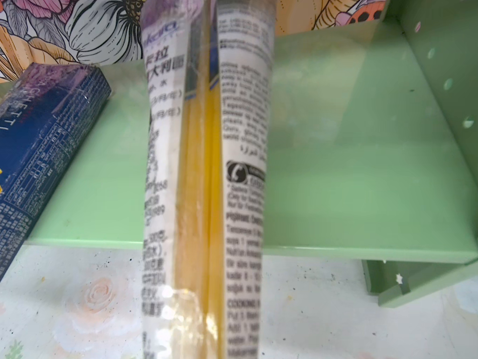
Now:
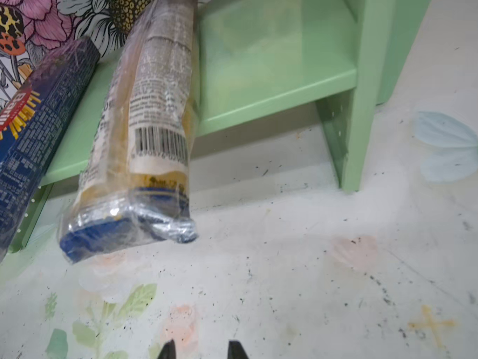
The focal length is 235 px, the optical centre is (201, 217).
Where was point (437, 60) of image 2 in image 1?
out of view
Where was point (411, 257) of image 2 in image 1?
out of view
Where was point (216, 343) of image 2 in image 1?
out of view
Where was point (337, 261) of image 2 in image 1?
out of view
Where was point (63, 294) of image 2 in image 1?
[32, 345]
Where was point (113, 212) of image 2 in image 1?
out of view
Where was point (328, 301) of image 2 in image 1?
out of view
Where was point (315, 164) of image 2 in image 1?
hidden
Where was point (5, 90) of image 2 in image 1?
out of view
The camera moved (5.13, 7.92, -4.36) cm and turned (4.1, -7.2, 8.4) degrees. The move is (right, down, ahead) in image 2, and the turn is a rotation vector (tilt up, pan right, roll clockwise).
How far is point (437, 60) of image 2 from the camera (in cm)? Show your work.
In image 1: out of view, so can't triangulate
Depth ≈ 25.7 cm
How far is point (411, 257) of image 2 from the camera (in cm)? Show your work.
In image 1: out of view, so can't triangulate
Depth ≈ 18.5 cm
